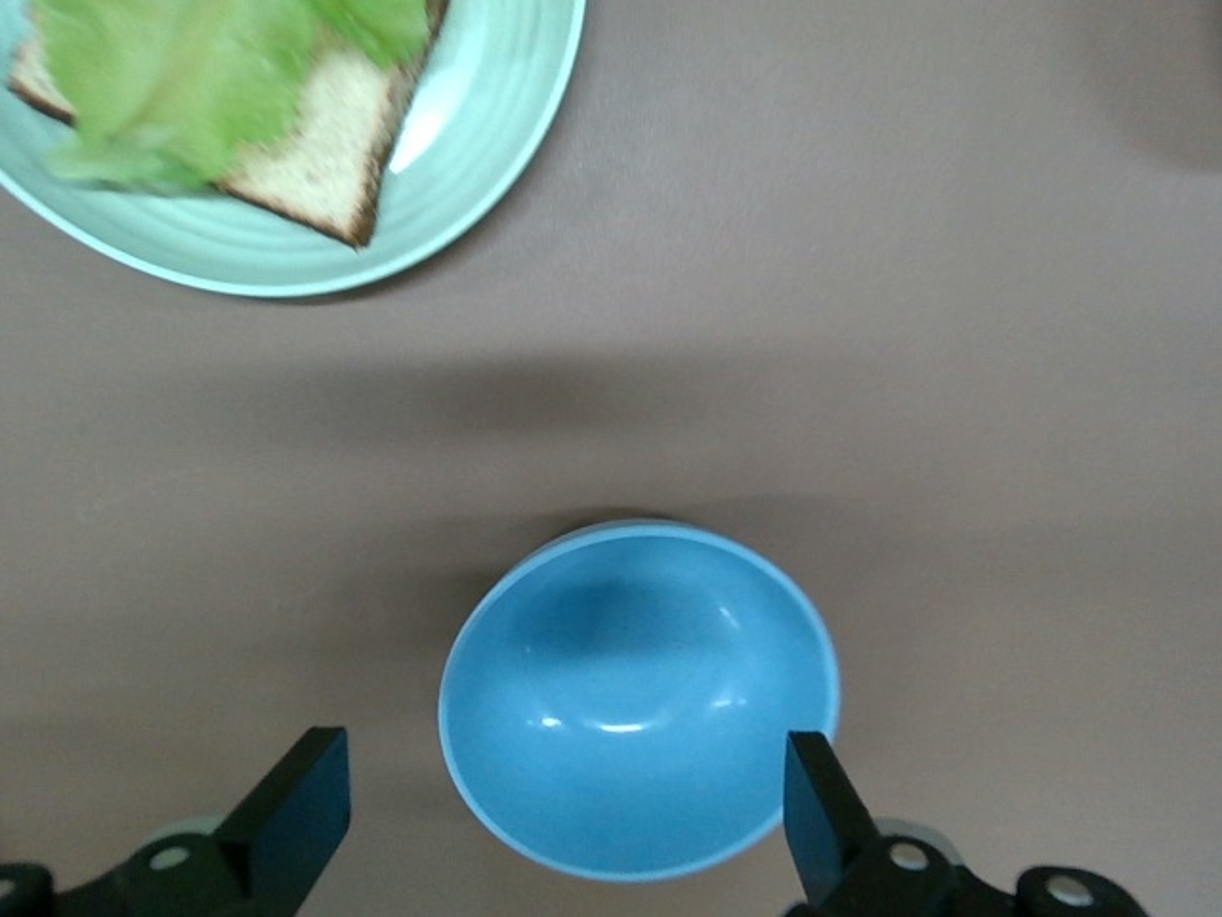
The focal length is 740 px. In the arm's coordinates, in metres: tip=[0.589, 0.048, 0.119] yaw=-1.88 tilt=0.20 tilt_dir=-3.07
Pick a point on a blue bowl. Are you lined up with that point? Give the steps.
Blue bowl: pixel (631, 679)
Spot straight below the gripper: (565, 568)
Error right in the picture ≈ 0.023 m
Error up in the picture ≈ -0.052 m
Picture right, in the arm's axes = (cos(yaw), sin(yaw)) = (cos(-1.88), sin(-1.88)) = (-0.304, -0.953)
Picture up, in the arm's axes = (-sin(yaw), cos(yaw)) = (0.953, -0.304)
Move = error right * picture right + error up * picture up = 0.023 * (-0.304, -0.953) + (-0.052) * (0.953, -0.304) = (-0.057, -0.006) m
Target = tip + move = (0.589, 0.048) + (-0.057, -0.006) = (0.532, 0.042) m
Distance to move = sqrt((-0.057)^2 + (-0.006)^2) = 0.057 m
Lined up (within 0.02 m)? 0.057 >= 0.02, so no
